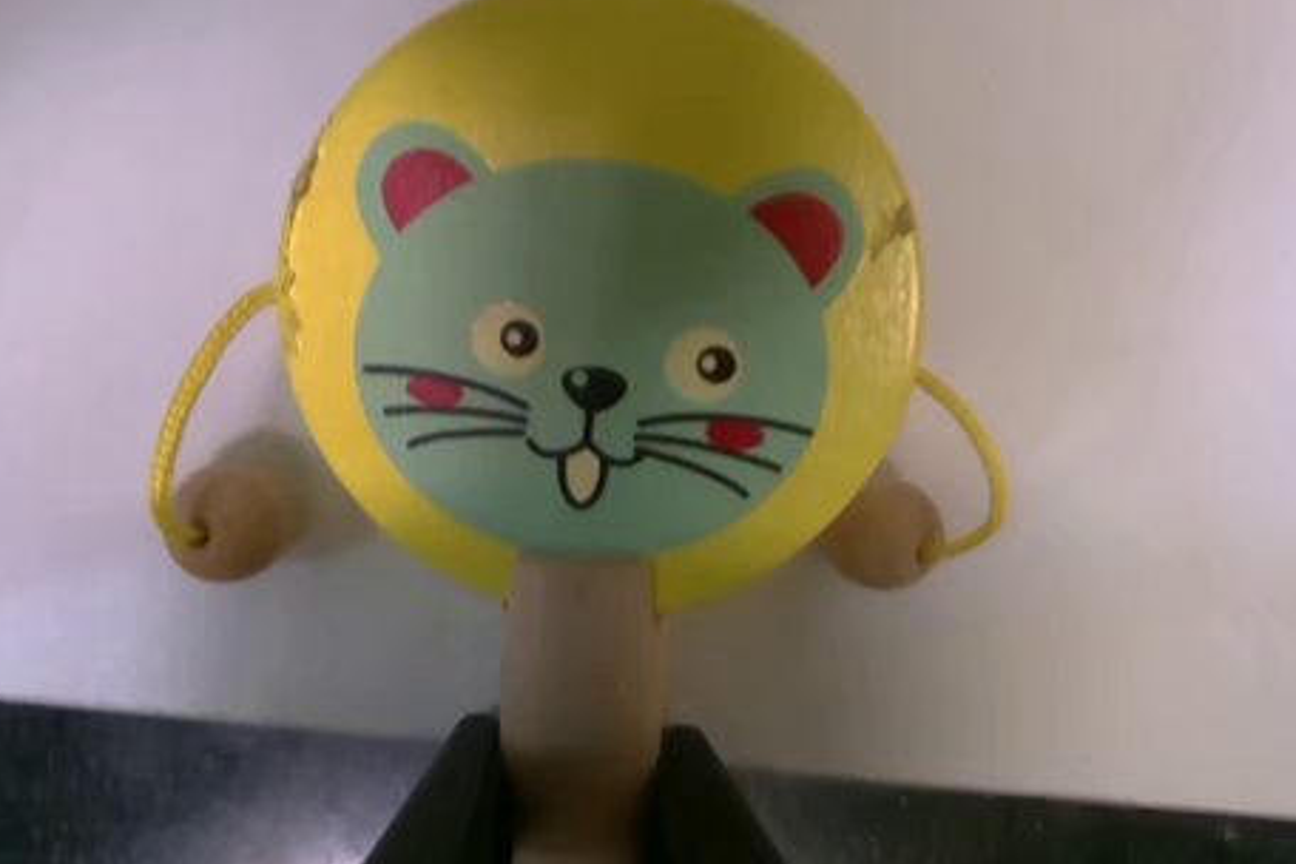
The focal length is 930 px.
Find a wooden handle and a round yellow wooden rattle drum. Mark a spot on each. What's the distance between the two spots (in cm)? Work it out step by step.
Wooden handle: pixel (581, 711), depth ≈ 7.9 cm
Round yellow wooden rattle drum: pixel (595, 291), depth ≈ 7.3 cm
Offset across the image ≈ 3.5 cm
Depth offset = 7.9 − 7.3 = 0.6 cm
Distance = √(offset across the image² + depth offset²) = √(3.5² + 0.6²) = 3.6 cm
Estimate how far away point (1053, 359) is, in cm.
11.2
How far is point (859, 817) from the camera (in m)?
0.11
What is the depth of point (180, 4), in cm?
10.7
